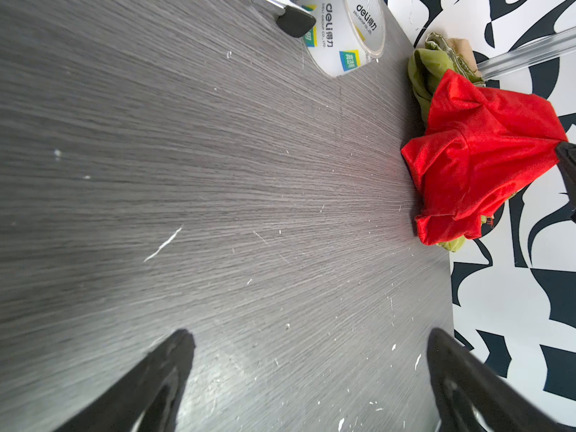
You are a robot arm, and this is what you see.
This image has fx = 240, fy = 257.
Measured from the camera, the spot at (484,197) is 33 centimeters away.
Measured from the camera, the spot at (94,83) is 12 centimeters away.
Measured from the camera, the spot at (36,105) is 10 centimeters away.
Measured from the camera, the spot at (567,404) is 53 centimeters away.
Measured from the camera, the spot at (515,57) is 56 centimeters away.
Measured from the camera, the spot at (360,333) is 28 centimeters away.
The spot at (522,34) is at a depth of 50 centimeters.
